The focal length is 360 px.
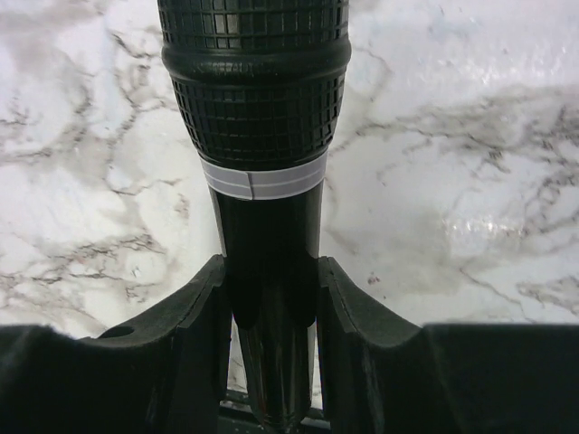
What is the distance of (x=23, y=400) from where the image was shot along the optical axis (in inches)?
1.33

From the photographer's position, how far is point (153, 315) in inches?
3.35

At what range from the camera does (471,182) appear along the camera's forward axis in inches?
7.46

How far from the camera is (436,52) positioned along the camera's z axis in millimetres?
177

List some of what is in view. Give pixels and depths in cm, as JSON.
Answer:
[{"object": "microphone", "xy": [258, 90], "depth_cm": 7.5}]

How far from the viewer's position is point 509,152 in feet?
0.595

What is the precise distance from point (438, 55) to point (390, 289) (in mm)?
132

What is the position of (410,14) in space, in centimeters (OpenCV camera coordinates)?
(5.9, -10.2, 17.5)

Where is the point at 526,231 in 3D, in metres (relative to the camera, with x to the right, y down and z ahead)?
(0.127, 0.006, 0.189)

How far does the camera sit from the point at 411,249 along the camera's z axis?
0.679ft

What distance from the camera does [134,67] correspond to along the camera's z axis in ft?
0.712

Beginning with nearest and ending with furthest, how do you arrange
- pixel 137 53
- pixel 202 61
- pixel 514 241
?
pixel 202 61 → pixel 514 241 → pixel 137 53

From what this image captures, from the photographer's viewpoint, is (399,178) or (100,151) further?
(100,151)

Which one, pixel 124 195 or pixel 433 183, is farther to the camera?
pixel 124 195

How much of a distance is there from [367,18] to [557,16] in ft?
0.282

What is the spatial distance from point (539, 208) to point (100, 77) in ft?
0.883

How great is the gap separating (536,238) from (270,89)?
18.2cm

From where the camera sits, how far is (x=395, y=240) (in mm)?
208
